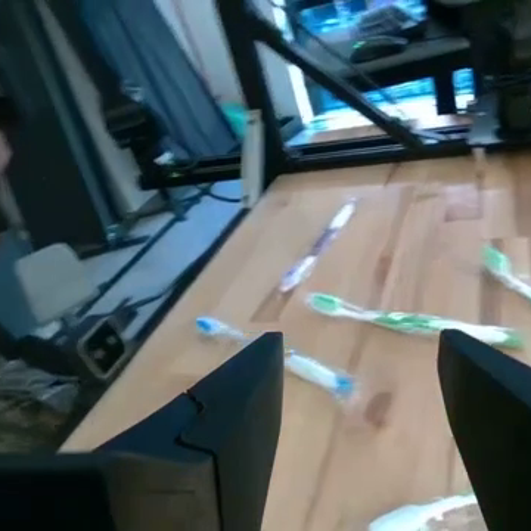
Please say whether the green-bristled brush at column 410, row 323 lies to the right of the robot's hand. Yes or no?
yes

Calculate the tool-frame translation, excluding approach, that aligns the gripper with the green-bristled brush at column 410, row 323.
0.062 meters to the right / 0.131 meters down.

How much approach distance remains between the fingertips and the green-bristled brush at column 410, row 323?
Roughly 0.261 meters.

